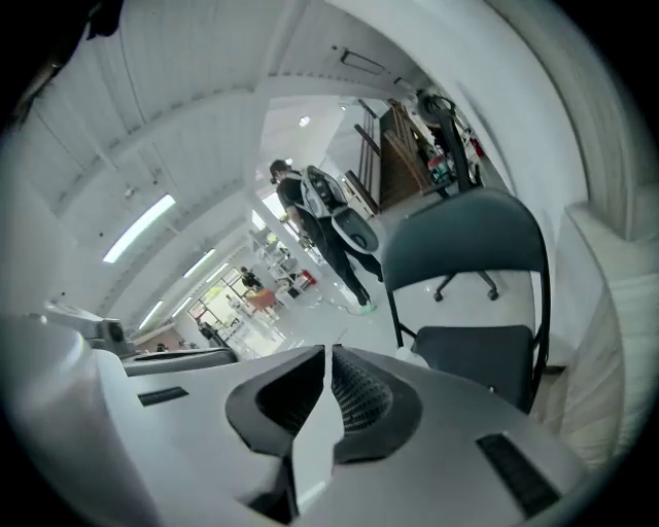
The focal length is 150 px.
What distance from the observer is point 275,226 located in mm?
3208

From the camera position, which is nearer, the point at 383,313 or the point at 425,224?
the point at 425,224

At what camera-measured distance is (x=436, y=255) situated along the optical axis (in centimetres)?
36.3

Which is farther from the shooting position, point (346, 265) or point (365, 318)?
point (365, 318)

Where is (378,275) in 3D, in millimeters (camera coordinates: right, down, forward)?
(490, 88, 1588)

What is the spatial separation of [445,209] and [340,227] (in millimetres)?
878

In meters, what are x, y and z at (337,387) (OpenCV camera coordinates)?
(0.004, 0.083, 0.092)

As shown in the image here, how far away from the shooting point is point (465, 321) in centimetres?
74.6

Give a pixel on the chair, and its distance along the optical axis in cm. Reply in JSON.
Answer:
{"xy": [463, 246], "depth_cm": 30.2}

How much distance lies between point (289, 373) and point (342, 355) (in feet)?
0.118

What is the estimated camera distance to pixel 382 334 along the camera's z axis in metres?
1.262

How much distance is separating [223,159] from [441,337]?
10.731 feet

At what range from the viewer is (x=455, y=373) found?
322 millimetres

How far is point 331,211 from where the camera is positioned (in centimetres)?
117.8

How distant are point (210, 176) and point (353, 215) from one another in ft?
8.519

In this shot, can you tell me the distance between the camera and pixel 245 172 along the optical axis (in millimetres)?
2561

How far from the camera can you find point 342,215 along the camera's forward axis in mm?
1185

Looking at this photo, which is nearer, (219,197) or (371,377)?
(371,377)
